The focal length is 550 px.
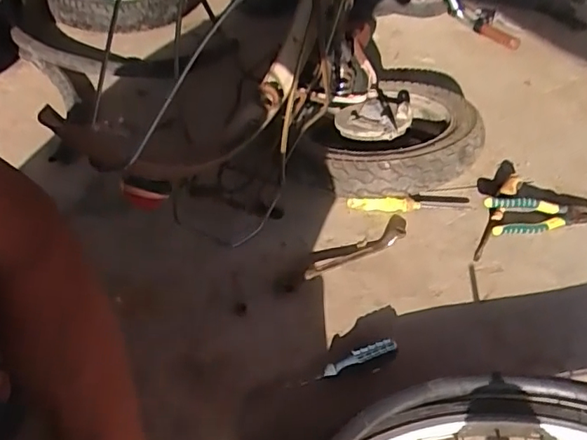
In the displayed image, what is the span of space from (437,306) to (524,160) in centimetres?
42.2

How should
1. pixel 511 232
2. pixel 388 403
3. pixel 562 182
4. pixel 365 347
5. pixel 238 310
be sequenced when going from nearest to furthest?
1. pixel 388 403
2. pixel 365 347
3. pixel 238 310
4. pixel 511 232
5. pixel 562 182

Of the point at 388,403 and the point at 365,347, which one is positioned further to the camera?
the point at 365,347

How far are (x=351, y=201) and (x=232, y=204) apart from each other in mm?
201

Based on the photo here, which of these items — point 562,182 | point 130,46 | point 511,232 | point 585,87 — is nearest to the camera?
point 511,232

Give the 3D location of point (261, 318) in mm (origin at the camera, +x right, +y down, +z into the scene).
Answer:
(-44, 134, 745)

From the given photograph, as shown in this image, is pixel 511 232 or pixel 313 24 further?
pixel 511 232

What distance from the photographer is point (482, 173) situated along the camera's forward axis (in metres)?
0.997

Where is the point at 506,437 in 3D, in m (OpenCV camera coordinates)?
(0.240, 0.245, 0.607)

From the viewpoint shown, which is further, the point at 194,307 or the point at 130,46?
the point at 130,46

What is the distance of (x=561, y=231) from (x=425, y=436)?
45.6 centimetres

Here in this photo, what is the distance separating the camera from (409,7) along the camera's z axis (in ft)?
5.160

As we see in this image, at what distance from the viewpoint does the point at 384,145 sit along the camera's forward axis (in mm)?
896

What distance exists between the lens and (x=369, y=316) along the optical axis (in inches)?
29.87

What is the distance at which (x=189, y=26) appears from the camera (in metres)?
1.478

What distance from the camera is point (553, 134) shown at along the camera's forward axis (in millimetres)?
1047

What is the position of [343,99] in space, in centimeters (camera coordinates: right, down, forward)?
(9.4, -22.2, 100.5)

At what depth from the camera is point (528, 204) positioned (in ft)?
2.963

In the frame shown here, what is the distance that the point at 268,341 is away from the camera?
2.355ft

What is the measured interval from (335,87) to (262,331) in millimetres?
514

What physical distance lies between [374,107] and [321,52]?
5.74 inches

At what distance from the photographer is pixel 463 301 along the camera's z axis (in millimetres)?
784

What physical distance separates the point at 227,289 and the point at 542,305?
45.2 cm
